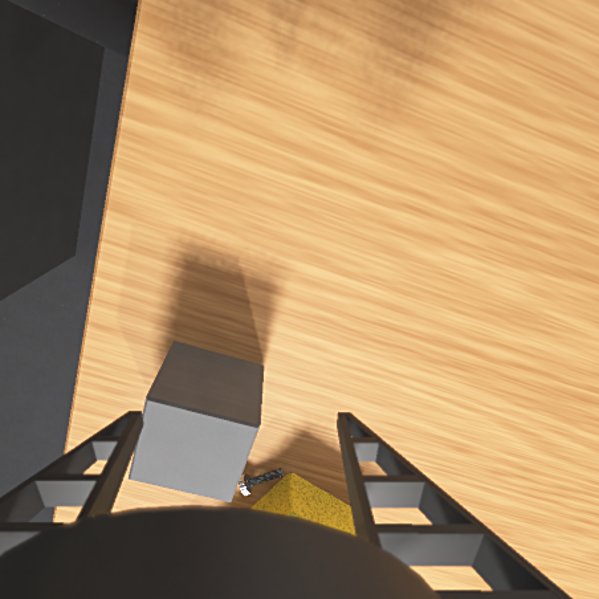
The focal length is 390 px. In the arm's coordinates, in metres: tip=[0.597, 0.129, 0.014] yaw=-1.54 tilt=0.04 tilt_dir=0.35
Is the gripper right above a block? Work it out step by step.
Block: pixel (199, 423)
Going straight down, the gripper lands at: (254, 308)
Error right in the image ≈ -0.021 m
Error up in the image ≈ -0.031 m
Image right, in the arm's axes = (cos(yaw), sin(yaw)) = (cos(-1.54), sin(-1.54)) = (0.031, -1.000)
Image up, in the arm's axes = (-sin(yaw), cos(yaw)) = (1.000, 0.031)
Move = error right * image right + error up * image up = -0.021 * (0.031, -1.000) + (-0.031) * (1.000, 0.031) = (-0.032, 0.020) m
Goal = tip + move = (0.597, 0.129) + (-0.032, 0.020) = (0.565, 0.149) m
Distance to move = sqrt((-0.032)^2 + 0.020^2) = 0.038 m
Lined up (within 0.02 m)? 0.038 >= 0.02, so no
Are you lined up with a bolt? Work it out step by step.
Bolt: pixel (257, 479)
Going straight down, the gripper lands at: (254, 308)
Error right in the image ≈ 0.001 m
Error up in the image ≈ -0.111 m
Image right, in the arm's axes = (cos(yaw), sin(yaw)) = (cos(-1.54), sin(-1.54)) = (0.031, -1.000)
Image up, in the arm's axes = (-sin(yaw), cos(yaw)) = (1.000, 0.031)
Move = error right * image right + error up * image up = 0.001 * (0.031, -1.000) + (-0.111) * (1.000, 0.031) = (-0.111, -0.004) m
Goal = tip + move = (0.597, 0.129) + (-0.111, -0.004) = (0.486, 0.125) m
Distance to move = sqrt((-0.111)^2 + (-0.004)^2) = 0.111 m
Lined up (within 0.02 m)? 0.111 >= 0.02, so no
